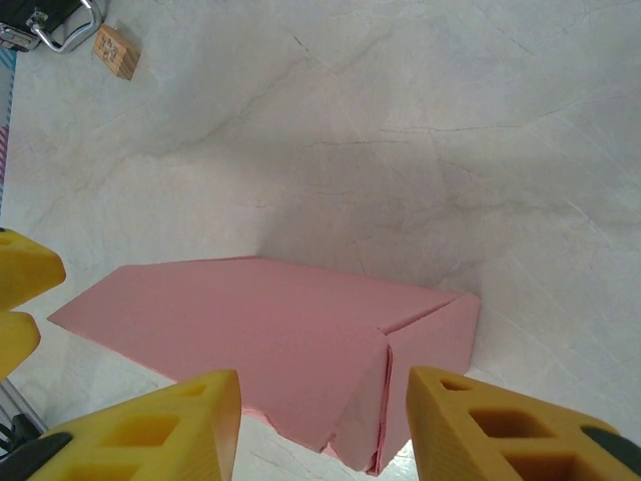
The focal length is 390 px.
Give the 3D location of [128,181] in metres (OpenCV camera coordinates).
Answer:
(-0.182, -0.058, 0.382)

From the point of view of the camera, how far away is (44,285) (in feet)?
0.649

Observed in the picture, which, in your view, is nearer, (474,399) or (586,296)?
(474,399)

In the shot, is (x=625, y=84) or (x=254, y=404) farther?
(x=625, y=84)

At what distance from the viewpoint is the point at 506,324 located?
0.190 m

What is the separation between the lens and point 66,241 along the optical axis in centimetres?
45.6

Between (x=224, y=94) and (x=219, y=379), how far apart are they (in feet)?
0.882

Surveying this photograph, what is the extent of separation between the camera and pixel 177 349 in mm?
136

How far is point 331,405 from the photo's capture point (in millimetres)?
102

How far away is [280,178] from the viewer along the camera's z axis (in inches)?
10.71

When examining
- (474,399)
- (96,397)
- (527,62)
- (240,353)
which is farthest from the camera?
(96,397)

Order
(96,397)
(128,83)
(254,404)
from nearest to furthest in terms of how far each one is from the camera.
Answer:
1. (254,404)
2. (128,83)
3. (96,397)

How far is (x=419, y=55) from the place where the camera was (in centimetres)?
21.7

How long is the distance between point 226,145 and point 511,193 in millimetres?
206

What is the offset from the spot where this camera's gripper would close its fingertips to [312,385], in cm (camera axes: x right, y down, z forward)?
(-0.2, 0.5, 1.7)

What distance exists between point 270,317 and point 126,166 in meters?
0.312

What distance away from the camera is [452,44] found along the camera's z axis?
0.678 feet

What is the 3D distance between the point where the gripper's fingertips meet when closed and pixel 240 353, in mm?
44

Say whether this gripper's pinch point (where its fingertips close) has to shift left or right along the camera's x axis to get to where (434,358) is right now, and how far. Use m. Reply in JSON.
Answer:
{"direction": "right", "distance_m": 0.044}

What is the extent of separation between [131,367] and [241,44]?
0.306 meters

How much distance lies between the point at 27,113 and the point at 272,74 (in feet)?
1.441

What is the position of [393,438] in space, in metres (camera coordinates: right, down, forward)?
(0.025, 0.063, 0.126)

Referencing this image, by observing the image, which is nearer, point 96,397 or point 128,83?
point 128,83

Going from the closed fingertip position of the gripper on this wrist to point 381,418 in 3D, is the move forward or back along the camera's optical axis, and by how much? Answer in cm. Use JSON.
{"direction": "forward", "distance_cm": 2.6}

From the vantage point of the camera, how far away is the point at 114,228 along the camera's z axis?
0.396 m

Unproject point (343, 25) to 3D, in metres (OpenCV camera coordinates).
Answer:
(0.017, -0.136, 0.245)

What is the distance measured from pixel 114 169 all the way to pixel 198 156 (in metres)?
0.131
